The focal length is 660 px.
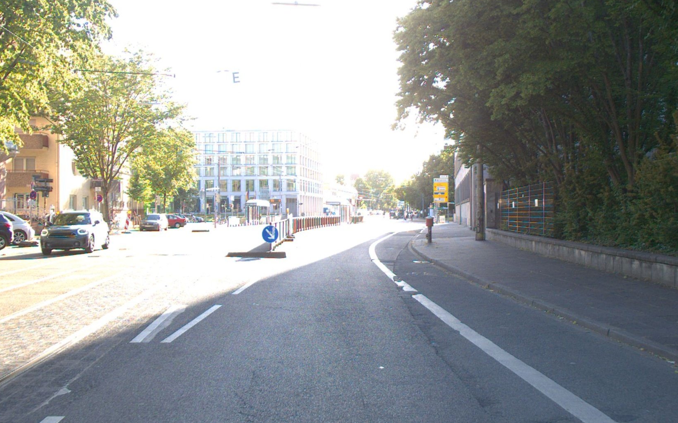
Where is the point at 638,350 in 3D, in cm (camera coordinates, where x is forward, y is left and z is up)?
(781, -355, -157)

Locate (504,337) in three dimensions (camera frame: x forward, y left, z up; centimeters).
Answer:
(861, -216, -157)

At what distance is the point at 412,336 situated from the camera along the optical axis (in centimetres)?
859

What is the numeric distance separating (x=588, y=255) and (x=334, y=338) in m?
11.5

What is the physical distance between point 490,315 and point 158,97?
42175 mm

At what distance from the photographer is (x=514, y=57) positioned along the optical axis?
1553 centimetres

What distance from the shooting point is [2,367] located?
6594mm

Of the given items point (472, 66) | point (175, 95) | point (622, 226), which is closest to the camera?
point (472, 66)

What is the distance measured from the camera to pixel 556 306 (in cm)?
1094

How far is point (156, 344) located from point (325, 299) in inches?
189

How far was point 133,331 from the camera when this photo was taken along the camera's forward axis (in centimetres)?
859

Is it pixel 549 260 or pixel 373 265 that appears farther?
pixel 373 265

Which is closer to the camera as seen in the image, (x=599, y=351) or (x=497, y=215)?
(x=599, y=351)

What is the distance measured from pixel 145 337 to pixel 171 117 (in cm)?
4424

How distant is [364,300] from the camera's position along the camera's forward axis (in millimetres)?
12111

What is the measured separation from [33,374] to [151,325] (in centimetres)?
288

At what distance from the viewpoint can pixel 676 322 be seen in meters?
9.27

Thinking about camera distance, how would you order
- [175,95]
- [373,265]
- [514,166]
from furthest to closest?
[175,95], [514,166], [373,265]

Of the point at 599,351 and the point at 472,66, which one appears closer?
the point at 599,351

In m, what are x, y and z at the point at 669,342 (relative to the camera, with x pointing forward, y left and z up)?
(7.88, -3.96, -1.49)

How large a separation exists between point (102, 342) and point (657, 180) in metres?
12.2

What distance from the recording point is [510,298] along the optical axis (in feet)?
42.3

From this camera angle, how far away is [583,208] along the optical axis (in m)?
20.8
